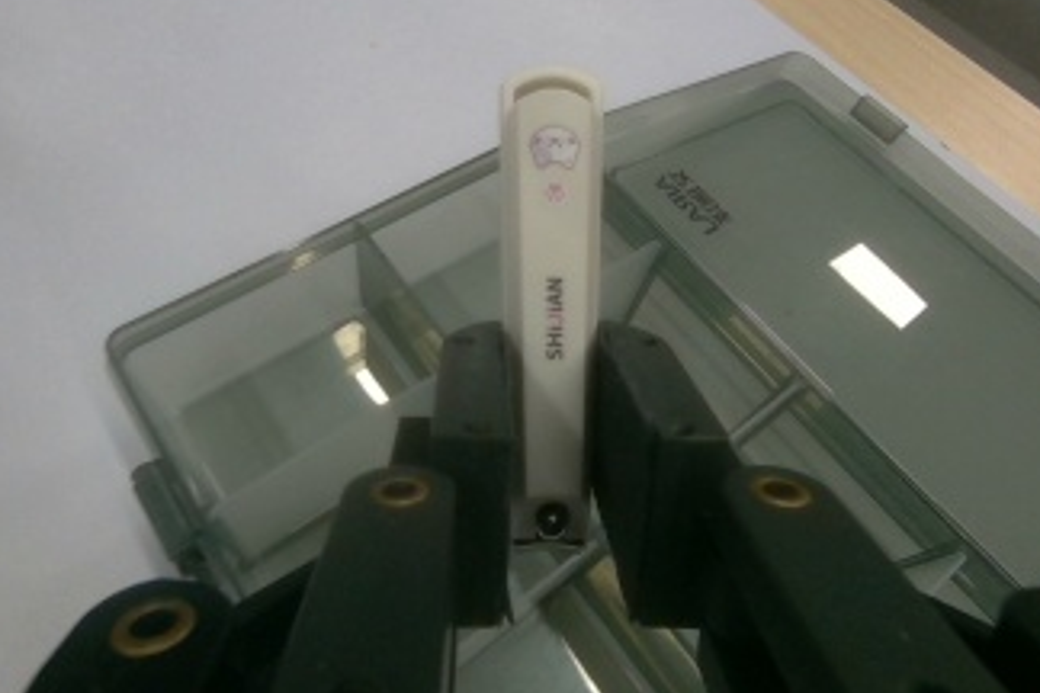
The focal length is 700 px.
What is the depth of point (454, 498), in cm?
6.8
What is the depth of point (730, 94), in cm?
25.4
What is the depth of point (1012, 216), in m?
0.238
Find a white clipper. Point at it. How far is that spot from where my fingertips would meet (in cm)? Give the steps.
Where the fingertips would meet: at (538, 374), depth: about 11.2 cm
White clipper: at (553, 101), depth: about 8.3 cm
Forward = object depth - fingertip depth = 8.3 - 11.2 = -2.9 cm
Right of the fingertips: about 0.0 cm
Down from the fingertips: about -3.4 cm
Straight-line distance = sqrt(forward^2 + right^2 + down^2) = sqrt((-2.9)^2 + 0.0^2 + (-3.4)^2) = 4.5 cm
